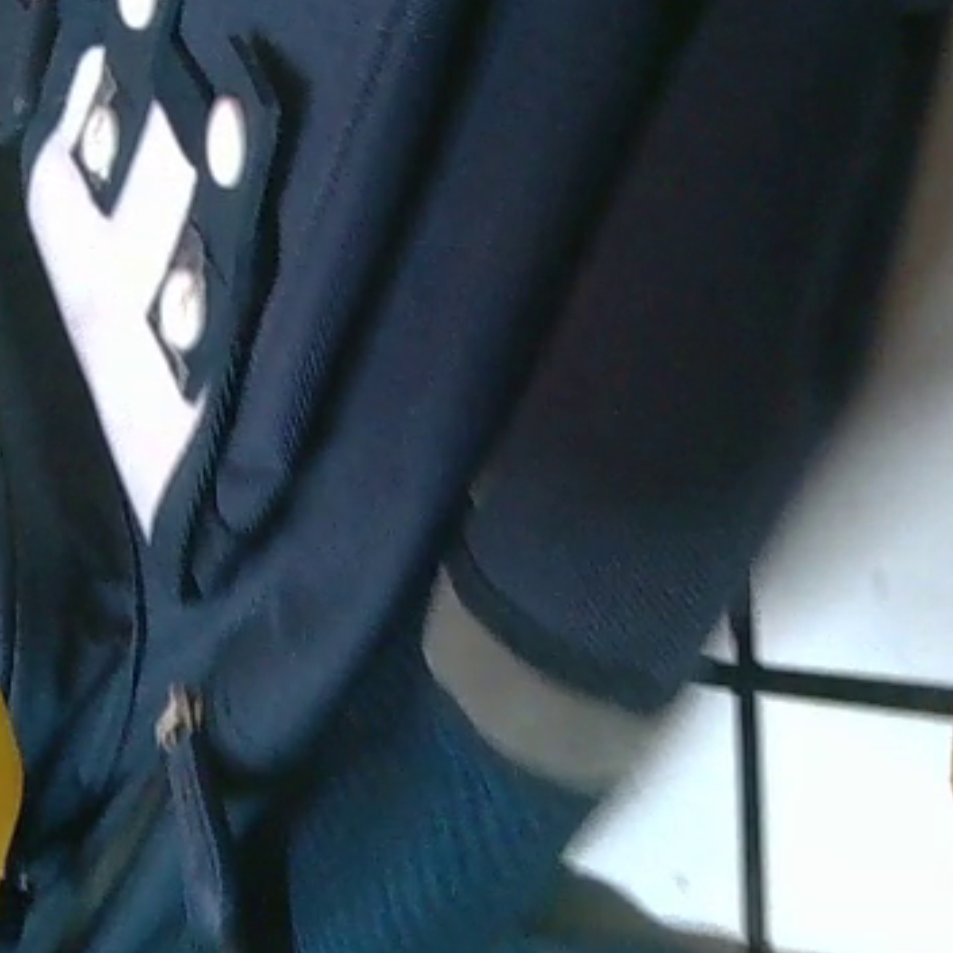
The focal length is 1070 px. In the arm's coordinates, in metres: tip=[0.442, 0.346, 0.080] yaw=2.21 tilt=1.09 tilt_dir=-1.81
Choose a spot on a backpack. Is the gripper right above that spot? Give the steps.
Backpack: at (369, 204)
Where the gripper would land: (879, 705)
Offset right in the image ≈ -0.018 m
Offset up in the image ≈ 0.057 m
Image right, in the arm's axes = (cos(yaw), sin(yaw)) = (cos(2.21), sin(2.21)) = (-0.597, 0.803)
Image up, in the arm's axes = (-sin(yaw), cos(yaw)) = (-0.803, -0.597)
Move = offset right × image right + offset up × image up = -0.018 × (-0.597, 0.803) + 0.057 × (-0.803, -0.597) = (-0.035, -0.048) m
New position = tip + move = (0.442, 0.346) + (-0.035, -0.048) = (0.407, 0.298) m
Distance to move = √((-0.035)² + (-0.048)²) = 0.059 m
Lined up (within 0.02 m)? 0.059 ≥ 0.02, so no
